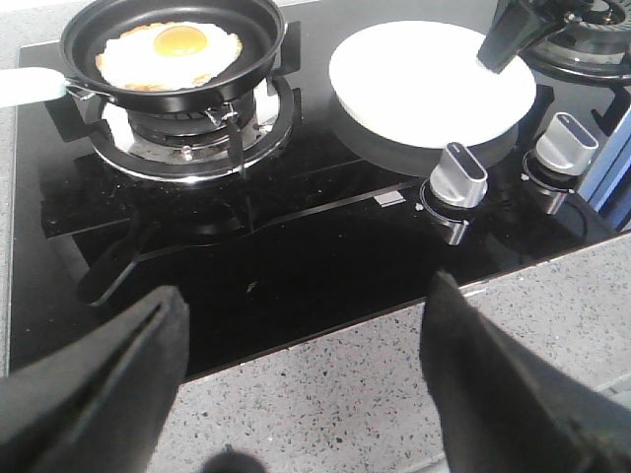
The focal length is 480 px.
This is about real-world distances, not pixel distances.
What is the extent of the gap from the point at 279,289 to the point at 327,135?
16.1 cm

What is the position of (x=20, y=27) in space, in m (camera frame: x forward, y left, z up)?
(0.545, 0.332, 0.210)

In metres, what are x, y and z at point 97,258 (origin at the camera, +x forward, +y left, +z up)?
(0.331, 0.149, -0.030)

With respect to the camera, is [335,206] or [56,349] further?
[335,206]

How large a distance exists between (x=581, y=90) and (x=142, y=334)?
0.489 metres

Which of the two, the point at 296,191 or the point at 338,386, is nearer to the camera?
the point at 338,386

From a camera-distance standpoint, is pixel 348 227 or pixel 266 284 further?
pixel 348 227

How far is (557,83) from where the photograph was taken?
0.470m

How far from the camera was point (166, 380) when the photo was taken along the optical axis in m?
0.098

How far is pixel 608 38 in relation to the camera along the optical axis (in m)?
0.486

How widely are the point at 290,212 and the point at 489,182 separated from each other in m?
0.159

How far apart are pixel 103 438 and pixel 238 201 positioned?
0.973 ft

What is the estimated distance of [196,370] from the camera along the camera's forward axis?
0.915 feet

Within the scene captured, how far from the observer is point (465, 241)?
1.130 ft

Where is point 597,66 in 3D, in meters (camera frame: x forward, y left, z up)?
(0.479, -0.277, 0.146)

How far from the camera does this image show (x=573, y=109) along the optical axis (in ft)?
1.452

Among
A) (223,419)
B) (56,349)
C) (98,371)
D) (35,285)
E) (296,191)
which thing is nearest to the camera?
(98,371)

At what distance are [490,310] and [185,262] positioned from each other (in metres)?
0.203

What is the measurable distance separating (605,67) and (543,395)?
507 mm

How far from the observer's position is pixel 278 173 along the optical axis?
38.8cm

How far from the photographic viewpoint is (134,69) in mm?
358

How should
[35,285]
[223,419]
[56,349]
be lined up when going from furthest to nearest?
[35,285]
[56,349]
[223,419]

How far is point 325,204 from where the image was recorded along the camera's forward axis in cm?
36.7
